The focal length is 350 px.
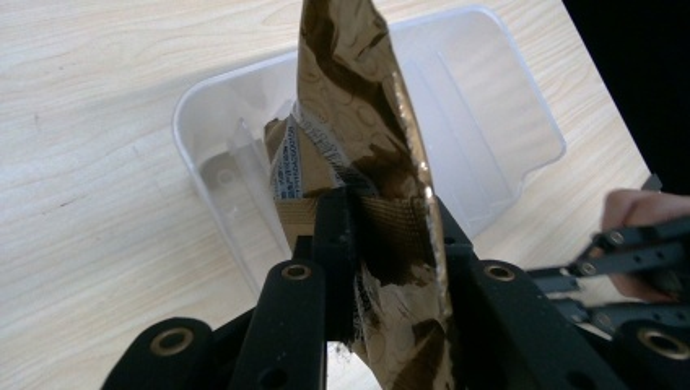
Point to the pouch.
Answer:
[366, 122]

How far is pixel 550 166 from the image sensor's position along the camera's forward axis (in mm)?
382

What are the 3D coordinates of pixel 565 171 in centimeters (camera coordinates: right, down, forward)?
(24.6, -2.7, 39.1)

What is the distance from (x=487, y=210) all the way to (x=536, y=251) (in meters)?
0.072

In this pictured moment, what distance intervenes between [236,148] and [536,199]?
299 millimetres

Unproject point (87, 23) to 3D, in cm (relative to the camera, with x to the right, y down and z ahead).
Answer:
(-16.4, -10.9, 22.2)

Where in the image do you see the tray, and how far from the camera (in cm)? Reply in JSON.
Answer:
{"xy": [489, 104], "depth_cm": 28.7}

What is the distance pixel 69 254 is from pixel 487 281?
0.737 ft

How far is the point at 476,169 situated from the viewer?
33.1cm

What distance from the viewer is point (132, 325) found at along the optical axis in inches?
7.97

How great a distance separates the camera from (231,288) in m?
0.228

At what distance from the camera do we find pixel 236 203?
0.783 ft

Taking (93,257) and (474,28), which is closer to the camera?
(93,257)

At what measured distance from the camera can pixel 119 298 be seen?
0.203 m

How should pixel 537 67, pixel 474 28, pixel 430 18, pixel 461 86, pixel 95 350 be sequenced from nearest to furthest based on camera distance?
pixel 95 350, pixel 430 18, pixel 474 28, pixel 461 86, pixel 537 67

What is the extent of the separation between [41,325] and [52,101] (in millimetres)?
127

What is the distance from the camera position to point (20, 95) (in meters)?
0.202

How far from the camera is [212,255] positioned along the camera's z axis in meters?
0.226

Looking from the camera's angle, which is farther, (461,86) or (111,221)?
(461,86)
